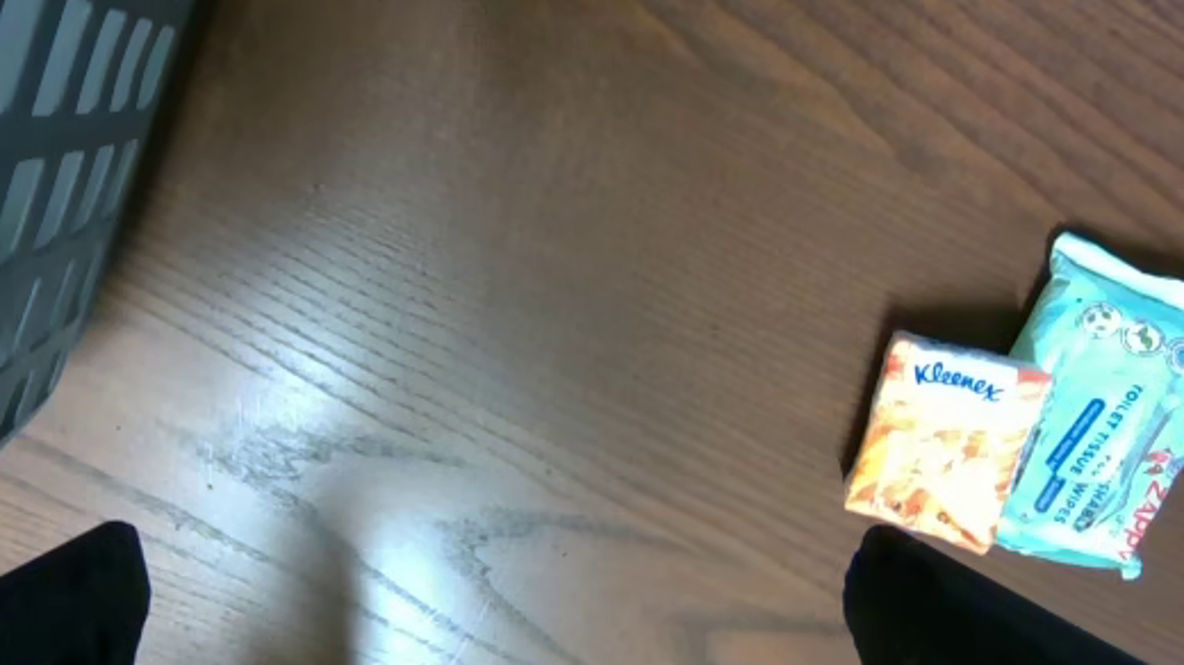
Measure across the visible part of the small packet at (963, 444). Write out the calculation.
Real size ≈ 5.8 cm
Edges: (871, 415), (1016, 462)
Size in pixels = sqrt((1016 - 871)^2 + (462 - 415)^2) = 152 px
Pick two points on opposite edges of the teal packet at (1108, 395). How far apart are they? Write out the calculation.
Real size ≈ 12.0 cm
Edges: (1045, 556), (1156, 276)
Size in pixels = sqrt((1156 - 1045)^2 + (556 - 276)^2) = 301 px
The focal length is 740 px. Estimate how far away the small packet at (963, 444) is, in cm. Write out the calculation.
Depth = focal length * real size / size in pixels = 740 * 5.8 / 152 = 28.2 cm
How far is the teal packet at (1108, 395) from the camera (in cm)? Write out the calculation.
Depth = focal length * real size / size in pixels = 740 * 12.0 / 301 = 29.5 cm
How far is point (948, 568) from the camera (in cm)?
7.8
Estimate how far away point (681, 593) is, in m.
0.330
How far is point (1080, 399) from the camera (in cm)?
28.6
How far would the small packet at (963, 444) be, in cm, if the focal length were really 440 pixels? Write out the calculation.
Depth = focal length * real size / size in pixels = 440 * 5.8 / 152 = 16.8 cm
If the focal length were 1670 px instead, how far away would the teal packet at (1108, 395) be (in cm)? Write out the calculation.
Depth = focal length * real size / size in pixels = 1670 * 12.0 / 301 = 66.6 cm
